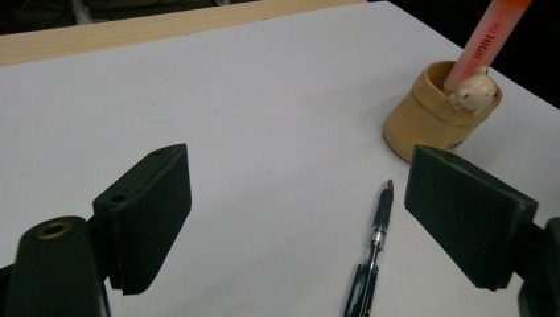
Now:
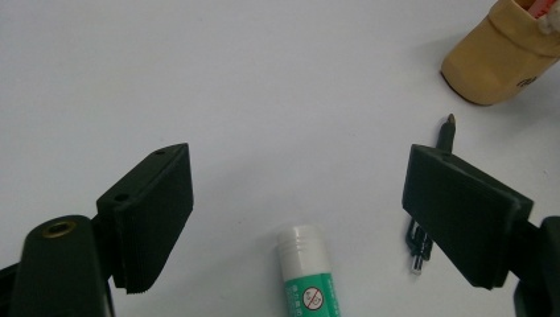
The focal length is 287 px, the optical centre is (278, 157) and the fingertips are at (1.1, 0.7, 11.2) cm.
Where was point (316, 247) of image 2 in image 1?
out of view
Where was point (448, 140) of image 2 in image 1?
[385, 209]
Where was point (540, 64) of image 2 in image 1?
[461, 132]
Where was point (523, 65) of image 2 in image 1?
[446, 133]
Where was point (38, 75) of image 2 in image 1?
out of view
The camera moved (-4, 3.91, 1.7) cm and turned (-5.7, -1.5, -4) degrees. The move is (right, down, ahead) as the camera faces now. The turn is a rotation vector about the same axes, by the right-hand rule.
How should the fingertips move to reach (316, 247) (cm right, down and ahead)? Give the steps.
Match in image 1: out of view, so can't triangulate
Estimated depth ≈ 15.0 cm
Right of the camera = (x − centre x) × depth ÷ focal length = (316 − 278) × 15.0 ÷ 287 = 2.0 cm
Down from the camera = (y − centre y) × depth ÷ focal length = (247 − 157) × 15.0 ÷ 287 = 4.7 cm
From the fingertips = (right, down, depth) − fingertips = (2.0, 4.7, 15.0) − (1.1, 0.7, 11.2) = (0.9, 4.0, 3.8) cm
Would closing now pinch that exact spot? no
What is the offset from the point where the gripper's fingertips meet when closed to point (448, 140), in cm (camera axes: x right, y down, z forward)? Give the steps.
Match in image 1: (385, 209)
Lens distortion: small
Without the rotation = (385, 209) rotated by (5.7, 1.5, 4) degrees = (389, 188)
Disparity in x = 389 − 448 = -59 px
Pixels from centre = 389 − 278 = 111 px
Depth = (focal length × move right − pixels from centre × move ahead) ÷ disparity = (287 × (-4) − 111 × 1.7) ÷ (-59) = (-1148 − 188.7) ÷ (-59) = -1336.7 ÷ (-59) = 22.7 cm
Right of the camera ≈ 13.6 cm
Down from the camera ≈ -1.4 cm
From the fingertips = (right, down, depth) − fingertips = (13.6, -1.4, 22.7) − (1.1, 0.7, 11.2) = (12.5, -2.1, 11.5) cm
Would closing now pinch that exact spot? no
